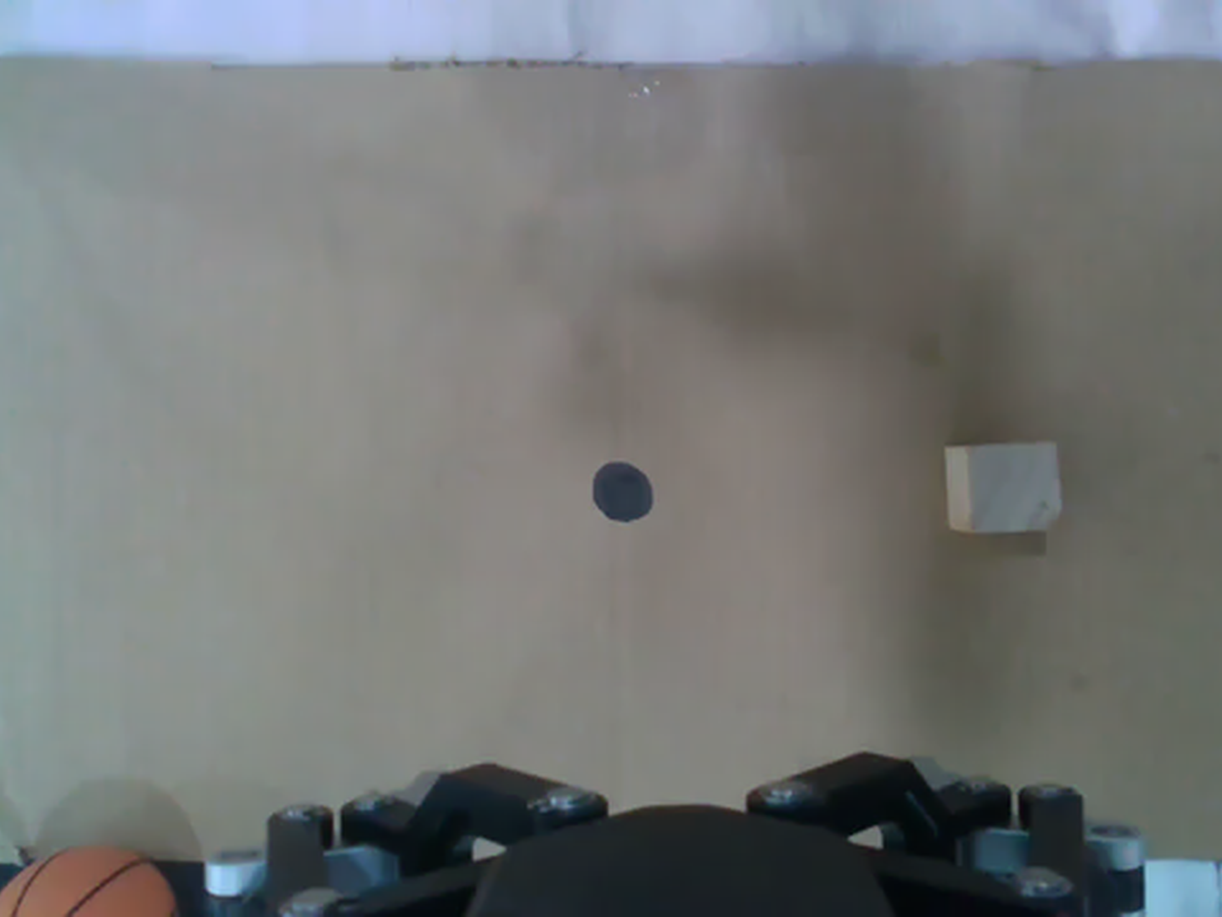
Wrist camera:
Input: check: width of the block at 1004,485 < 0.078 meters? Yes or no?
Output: Yes.
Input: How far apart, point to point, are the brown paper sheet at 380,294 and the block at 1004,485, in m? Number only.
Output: 0.232
